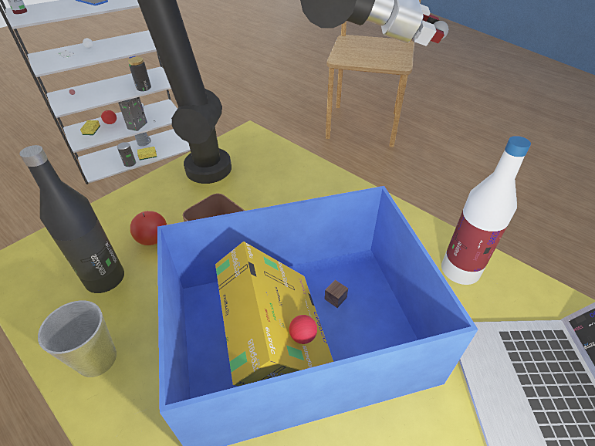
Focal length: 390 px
Relative to the camera, pixel (353,409) sits at a depth of 59.8 cm.
The scene depth at the cup seen at (74,332) is 64.0 cm.
The camera is separated from pixel (425,272) by 60.5 cm.
The scene depth at pixel (349,163) is 218.3 cm.
As for the bottle seen at (485,217) and the box seen at (265,316), the farther away is the bottle.
Going straight from pixel (353,409) to the box seen at (265,316) covers 21.3 cm.
The distance between the lens and pixel (193,415) is 46.5 cm.
The real-world distance between pixel (506,377) and the cup seen at (74,332) is approximately 69.9 cm.
